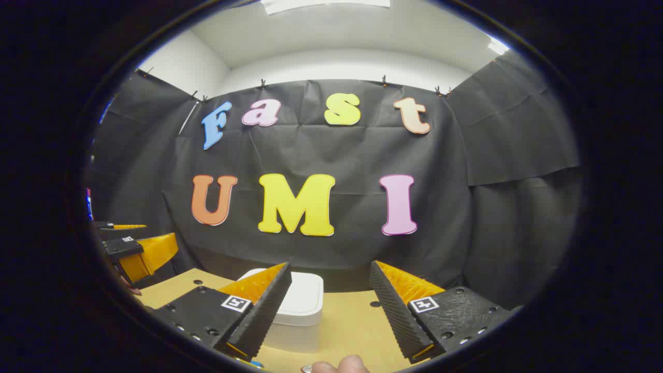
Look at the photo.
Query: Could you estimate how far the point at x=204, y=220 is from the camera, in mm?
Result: 669 millimeters
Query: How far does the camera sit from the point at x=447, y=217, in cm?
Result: 67 centimeters
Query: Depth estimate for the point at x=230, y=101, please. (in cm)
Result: 82 centimeters
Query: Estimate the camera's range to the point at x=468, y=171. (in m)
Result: 0.67 meters
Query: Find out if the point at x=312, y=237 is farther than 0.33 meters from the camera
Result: yes
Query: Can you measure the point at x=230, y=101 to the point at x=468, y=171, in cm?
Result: 158 centimeters
